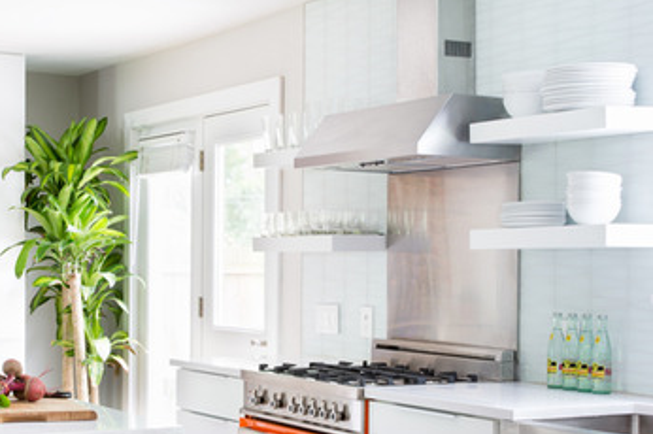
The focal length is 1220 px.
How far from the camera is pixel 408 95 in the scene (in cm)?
463

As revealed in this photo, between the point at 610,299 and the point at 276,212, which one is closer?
the point at 610,299

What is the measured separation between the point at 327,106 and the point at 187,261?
5.58ft

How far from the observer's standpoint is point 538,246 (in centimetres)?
389

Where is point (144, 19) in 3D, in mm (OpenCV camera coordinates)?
(-891, -963, 5943)

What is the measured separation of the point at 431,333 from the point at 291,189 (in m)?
1.27

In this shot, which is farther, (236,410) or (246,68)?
(246,68)

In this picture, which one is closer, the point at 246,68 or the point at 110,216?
the point at 246,68

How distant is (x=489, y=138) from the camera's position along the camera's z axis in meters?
4.06

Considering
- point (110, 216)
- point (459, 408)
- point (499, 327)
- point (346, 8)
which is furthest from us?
point (110, 216)

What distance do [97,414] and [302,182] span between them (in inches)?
103

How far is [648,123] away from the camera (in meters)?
3.76

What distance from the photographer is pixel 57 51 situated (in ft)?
22.4

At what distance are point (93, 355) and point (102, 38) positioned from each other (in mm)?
1732

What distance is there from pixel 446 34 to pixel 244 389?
5.00 ft

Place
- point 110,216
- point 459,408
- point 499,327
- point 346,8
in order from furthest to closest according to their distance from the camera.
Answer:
1. point 110,216
2. point 346,8
3. point 499,327
4. point 459,408

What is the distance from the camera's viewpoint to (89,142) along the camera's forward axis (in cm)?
692

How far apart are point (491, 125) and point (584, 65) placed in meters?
0.38

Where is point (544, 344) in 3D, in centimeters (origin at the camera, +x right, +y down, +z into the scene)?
(75, 44, 423)

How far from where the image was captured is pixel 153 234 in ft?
23.0

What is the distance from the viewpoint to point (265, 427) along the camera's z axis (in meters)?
4.40

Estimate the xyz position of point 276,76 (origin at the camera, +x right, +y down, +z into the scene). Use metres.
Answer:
(-0.24, -0.67, 5.80)

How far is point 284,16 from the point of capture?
18.9 feet
